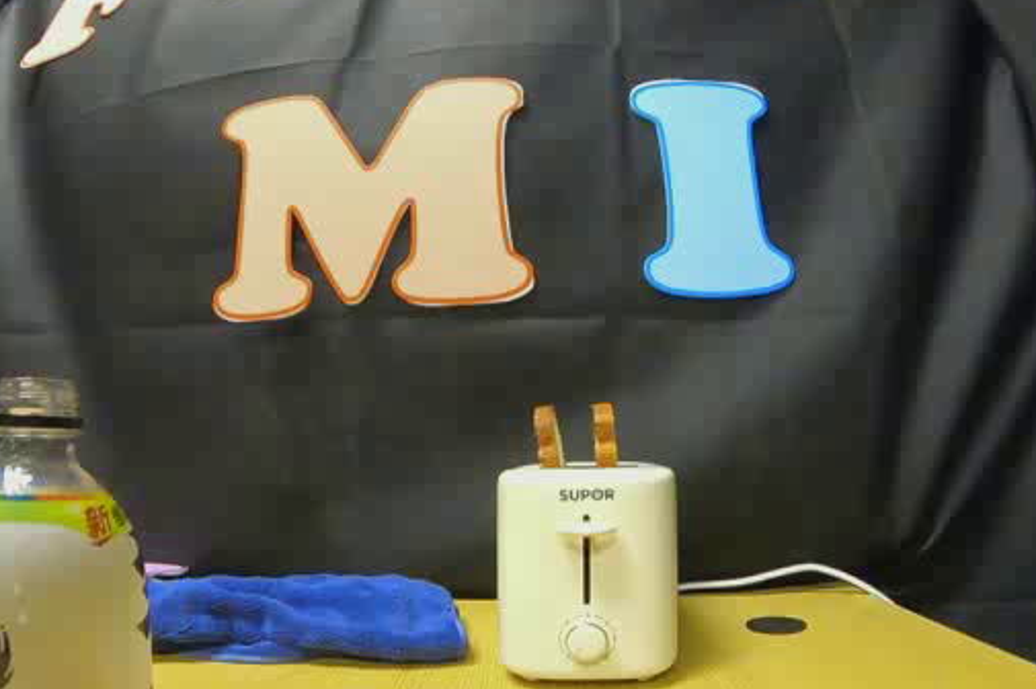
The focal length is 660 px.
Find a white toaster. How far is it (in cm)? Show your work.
Pixel: (581, 513)
Edge pixels: (497, 573), (675, 570)
Span in the image = sqrt((675 - 497)^2 + (573 - 570)^2) = 178 px
Actual span: about 13.4 cm
Depth = focal length * actual span / span in the image = 660 * 13.4 / 178 = 49.7 cm
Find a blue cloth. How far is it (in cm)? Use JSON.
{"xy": [335, 616], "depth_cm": 53.6}
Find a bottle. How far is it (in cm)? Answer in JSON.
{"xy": [42, 569], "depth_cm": 13.8}
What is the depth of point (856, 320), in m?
0.80
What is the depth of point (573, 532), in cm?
44.7
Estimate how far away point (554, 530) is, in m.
0.47
